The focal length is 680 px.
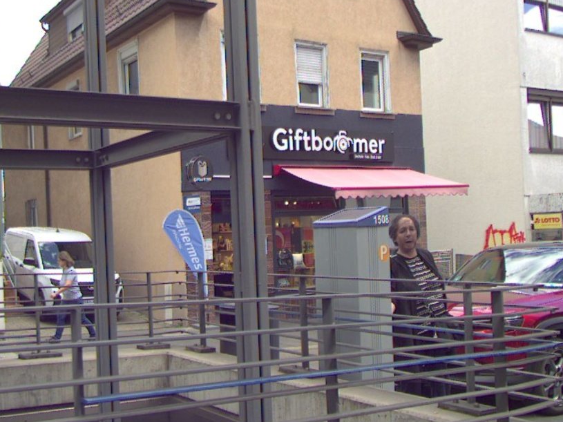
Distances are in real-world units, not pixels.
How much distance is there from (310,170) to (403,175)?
2349mm

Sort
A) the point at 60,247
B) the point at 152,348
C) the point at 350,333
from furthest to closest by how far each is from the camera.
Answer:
the point at 60,247
the point at 152,348
the point at 350,333

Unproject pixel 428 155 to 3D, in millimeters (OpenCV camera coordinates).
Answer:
(4692, -1725, 23600)

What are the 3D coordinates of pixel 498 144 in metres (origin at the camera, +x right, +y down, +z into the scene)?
(6.28, -1.86, 21.64)

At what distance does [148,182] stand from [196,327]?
31.3 feet

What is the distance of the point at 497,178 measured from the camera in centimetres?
2167

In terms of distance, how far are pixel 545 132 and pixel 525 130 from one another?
0.71 meters

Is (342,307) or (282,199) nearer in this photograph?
(342,307)

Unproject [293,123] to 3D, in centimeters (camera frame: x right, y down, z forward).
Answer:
(21, -186, 1554)

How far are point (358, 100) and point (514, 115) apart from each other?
16.1 ft

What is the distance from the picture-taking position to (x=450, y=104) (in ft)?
75.2

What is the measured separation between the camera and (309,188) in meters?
16.3

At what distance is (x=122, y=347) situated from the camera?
10.0 metres

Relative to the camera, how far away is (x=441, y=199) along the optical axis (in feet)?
76.4

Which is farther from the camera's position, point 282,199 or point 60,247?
point 282,199

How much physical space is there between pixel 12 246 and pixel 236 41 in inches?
532

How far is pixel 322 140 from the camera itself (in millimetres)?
16006

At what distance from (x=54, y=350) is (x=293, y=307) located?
620 cm

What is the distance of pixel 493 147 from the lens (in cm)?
2179

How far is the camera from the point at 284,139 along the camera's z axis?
1525 centimetres

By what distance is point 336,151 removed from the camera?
16.3 m

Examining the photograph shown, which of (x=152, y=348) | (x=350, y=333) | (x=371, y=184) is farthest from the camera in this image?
(x=371, y=184)

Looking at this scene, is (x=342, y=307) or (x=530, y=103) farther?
(x=530, y=103)
